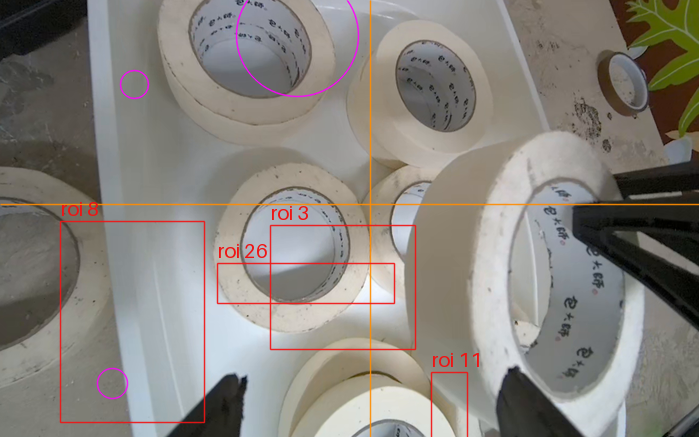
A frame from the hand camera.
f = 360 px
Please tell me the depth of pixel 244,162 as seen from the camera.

The distance from the camera to pixel 244,162 is 303 mm.

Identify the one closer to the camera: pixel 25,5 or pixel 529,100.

Checking pixel 25,5 against pixel 529,100, the one with less depth is pixel 25,5.

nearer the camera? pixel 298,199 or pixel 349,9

Of pixel 298,199 and pixel 349,9, nearest the camera position is pixel 298,199.

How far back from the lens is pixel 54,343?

The distance between the lens and pixel 54,343 is 223 mm.

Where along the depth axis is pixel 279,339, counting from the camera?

Judging by eye, pixel 279,339 is 289 mm from the camera.

